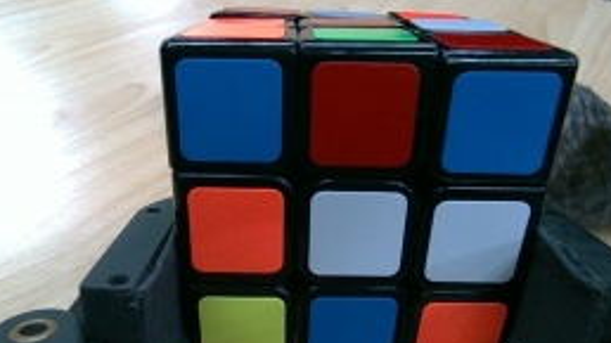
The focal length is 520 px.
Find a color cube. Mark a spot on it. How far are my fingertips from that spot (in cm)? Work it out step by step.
Where the fingertips would meet: at (336, 233), depth ~ 11.2 cm
Color cube: at (363, 124), depth ~ 7.5 cm
Ahead = object depth - fingertip depth = 7.5 - 11.2 = -3.7 cm
Right of the fingertips ~ 0.1 cm
Down from the fingertips ~ -1.7 cm
Distance = sqrt(ahead**2 + right**2 + down**2) = sqrt((-3.7)**2 + 0.1**2 + (-1.7)**2) = 4.1 cm
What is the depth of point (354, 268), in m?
0.09
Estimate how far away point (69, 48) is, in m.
0.28
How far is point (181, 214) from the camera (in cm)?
8.2
